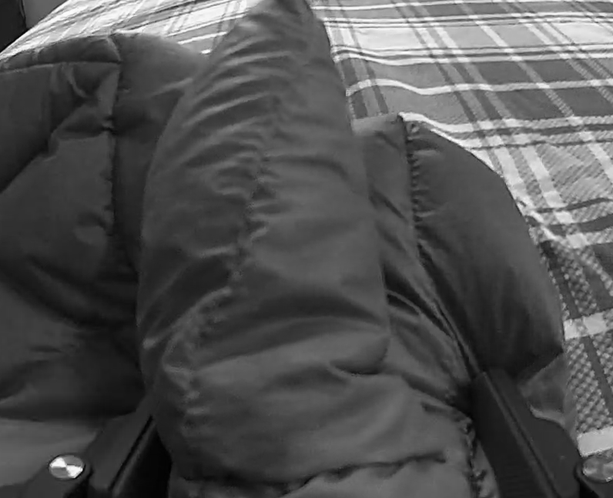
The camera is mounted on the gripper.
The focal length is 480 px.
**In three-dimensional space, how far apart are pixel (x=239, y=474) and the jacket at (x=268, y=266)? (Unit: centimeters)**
3.4 centimeters

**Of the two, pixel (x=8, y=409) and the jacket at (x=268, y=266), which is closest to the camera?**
the jacket at (x=268, y=266)

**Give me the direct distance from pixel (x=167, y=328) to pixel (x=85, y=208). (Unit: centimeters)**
5.5 centimeters

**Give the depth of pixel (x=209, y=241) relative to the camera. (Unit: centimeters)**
8.0 centimeters

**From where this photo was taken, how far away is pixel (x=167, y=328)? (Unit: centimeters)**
8.0 centimeters

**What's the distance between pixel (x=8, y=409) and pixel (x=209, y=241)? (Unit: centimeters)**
8.6 centimeters

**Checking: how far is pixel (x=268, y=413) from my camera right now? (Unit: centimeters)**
6.9 centimeters

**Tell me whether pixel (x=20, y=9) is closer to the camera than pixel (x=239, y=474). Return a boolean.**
false

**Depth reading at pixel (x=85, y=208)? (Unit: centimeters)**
11.5 centimeters

